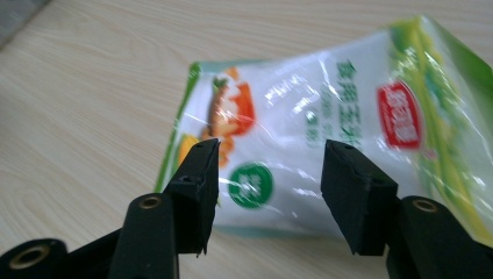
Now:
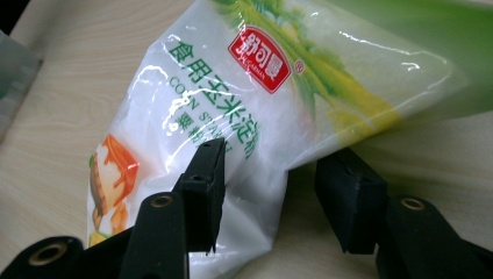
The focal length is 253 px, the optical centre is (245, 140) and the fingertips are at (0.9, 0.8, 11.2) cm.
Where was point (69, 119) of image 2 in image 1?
[104, 46]
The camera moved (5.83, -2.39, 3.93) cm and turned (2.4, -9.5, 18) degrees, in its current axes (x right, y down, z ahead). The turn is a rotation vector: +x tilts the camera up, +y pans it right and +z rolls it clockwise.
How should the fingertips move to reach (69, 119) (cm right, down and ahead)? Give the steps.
Same point in image 1: (104, 46)
Lens distortion: small
With the camera's turn undone = (104, 46) rotated by (-2.4, 9.5, -18) degrees = (137, 102)
Parallax in x = 137 - 69 = 68 px
Pixels from centre = 137 - 245 = -108 px
Depth = (focal length * move right - pixels from centre * move ahead) / parallax = (253 * 5.83 - (-108) * 3.93) / 68 = (1474.99 - (-424.44)) / 68 = 1899.43 / 68 = 27.9 cm
Right of the camera ≈ -19.7 cm
Down from the camera ≈ -2.4 cm
From the fingertips = (right, down, depth) - fingertips = (-19.7, -2.4, 27.9) - (0.9, 0.8, 11.2) = (-20.6, -3.2, 16.7) cm
Between the fingers? no
